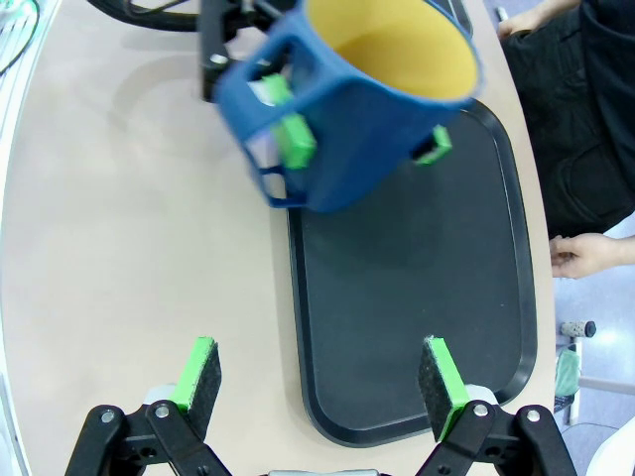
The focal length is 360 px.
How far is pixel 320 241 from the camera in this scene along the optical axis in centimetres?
31.0

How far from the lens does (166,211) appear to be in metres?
0.284

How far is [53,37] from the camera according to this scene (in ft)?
0.893

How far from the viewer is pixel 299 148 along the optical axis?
0.461 ft

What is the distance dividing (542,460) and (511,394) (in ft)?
1.055

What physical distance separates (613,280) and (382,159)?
2.232 meters

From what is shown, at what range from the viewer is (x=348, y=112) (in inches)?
4.71

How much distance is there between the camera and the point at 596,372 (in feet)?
4.813

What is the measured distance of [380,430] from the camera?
0.963 feet

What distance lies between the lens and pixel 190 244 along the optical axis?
0.936 ft

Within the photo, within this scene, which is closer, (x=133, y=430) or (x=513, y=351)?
(x=133, y=430)

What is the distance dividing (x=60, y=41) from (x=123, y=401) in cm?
38.2

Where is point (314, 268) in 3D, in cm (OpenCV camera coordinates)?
(-0.5, 1.9, 30.5)

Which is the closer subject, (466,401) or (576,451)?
(466,401)

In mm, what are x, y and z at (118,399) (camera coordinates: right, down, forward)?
(-171, 130, 250)

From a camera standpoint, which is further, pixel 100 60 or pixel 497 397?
pixel 497 397

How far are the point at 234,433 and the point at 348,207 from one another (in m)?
0.224

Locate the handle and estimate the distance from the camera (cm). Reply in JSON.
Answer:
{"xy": [259, 126], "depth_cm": 10.9}
